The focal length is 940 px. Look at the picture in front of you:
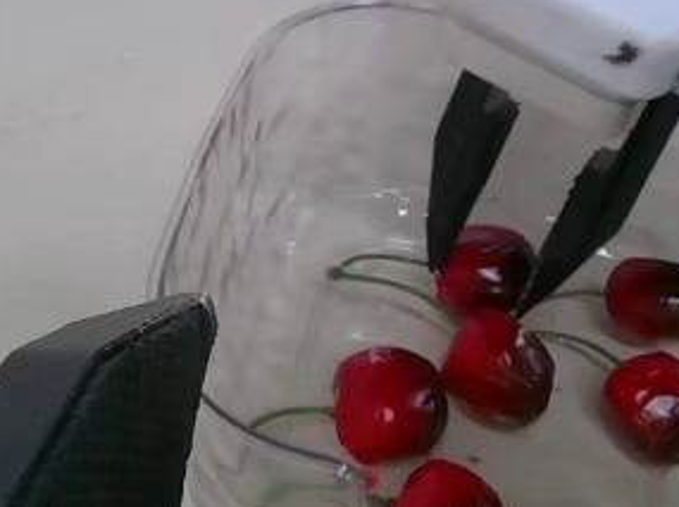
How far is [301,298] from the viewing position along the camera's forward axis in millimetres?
280

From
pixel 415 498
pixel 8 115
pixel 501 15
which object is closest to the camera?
pixel 501 15

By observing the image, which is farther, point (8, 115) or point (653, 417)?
point (8, 115)

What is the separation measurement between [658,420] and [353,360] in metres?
0.08

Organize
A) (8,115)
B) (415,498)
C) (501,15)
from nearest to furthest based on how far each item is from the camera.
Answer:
(501,15), (415,498), (8,115)

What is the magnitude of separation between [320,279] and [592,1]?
0.16m

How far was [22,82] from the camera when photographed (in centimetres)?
33.9

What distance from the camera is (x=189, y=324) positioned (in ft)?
0.31

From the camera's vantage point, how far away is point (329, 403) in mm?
256

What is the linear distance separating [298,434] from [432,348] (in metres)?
0.05

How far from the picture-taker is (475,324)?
0.25m

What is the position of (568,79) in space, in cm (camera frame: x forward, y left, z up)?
(15.2, -3.8, 2.9)

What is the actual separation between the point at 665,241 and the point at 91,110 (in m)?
0.20

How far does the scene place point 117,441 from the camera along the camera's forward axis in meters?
0.08

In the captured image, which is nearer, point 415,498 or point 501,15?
point 501,15

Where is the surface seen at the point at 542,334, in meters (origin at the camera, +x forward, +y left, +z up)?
(0.279, -0.061, -0.024)

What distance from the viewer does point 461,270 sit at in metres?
0.27

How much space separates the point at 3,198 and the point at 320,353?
11.3 centimetres

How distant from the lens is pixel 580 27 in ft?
0.48

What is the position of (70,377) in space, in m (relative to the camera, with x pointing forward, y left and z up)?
(0.076, 0.021, -0.010)

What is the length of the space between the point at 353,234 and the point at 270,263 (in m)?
0.03

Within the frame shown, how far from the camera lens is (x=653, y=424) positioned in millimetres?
238
